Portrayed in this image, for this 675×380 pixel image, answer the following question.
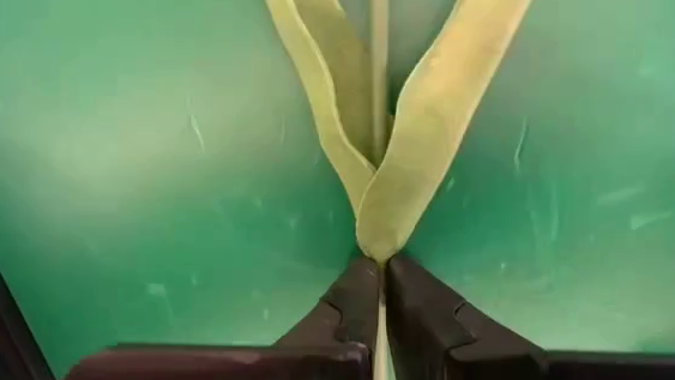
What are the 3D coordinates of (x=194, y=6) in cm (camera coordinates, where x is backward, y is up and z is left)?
(-10.2, 4.8, 3.8)

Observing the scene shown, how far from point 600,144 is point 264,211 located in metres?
0.092

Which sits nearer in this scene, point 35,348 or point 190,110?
point 190,110

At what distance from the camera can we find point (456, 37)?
94 millimetres

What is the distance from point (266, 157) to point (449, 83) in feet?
0.169

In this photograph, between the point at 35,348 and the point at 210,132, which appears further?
the point at 35,348

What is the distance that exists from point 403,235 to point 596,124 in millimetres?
57

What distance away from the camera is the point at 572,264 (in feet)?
0.356

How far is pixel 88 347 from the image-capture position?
0.127 m

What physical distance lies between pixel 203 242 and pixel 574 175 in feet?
0.348

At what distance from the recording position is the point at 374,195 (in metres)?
0.102

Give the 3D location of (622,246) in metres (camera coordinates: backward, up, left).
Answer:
(-0.106, -0.016, -0.078)

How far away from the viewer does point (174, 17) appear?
10.3cm

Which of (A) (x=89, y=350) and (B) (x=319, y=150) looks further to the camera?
(A) (x=89, y=350)

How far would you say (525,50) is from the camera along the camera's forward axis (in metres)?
0.098

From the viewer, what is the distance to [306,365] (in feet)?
0.112

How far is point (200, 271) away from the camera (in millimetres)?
118

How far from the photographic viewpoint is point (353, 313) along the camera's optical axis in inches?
2.69

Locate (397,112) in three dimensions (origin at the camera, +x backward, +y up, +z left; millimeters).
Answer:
(-99, 20, -15)
